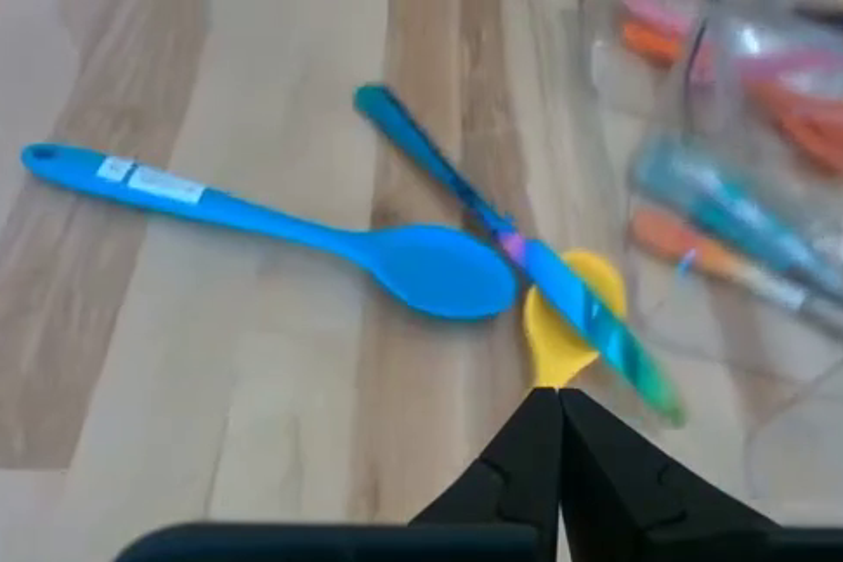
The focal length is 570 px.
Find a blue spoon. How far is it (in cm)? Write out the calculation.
Pixel: (441, 271)
Endpoints: (58, 144), (514, 295)
Span in pixels = √((514 − 58)² + (295 − 144)²) = 480 px
Real span ≈ 19.3 cm
Depth = focal length × real span / span in pixels = 570 × 19.3 / 480 = 22.9 cm
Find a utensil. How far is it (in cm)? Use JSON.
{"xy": [564, 288], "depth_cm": 24.9}
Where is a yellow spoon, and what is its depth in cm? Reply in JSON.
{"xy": [564, 354], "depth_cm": 24.1}
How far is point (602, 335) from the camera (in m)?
0.24
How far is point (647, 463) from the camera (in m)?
0.07
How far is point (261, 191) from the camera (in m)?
0.25
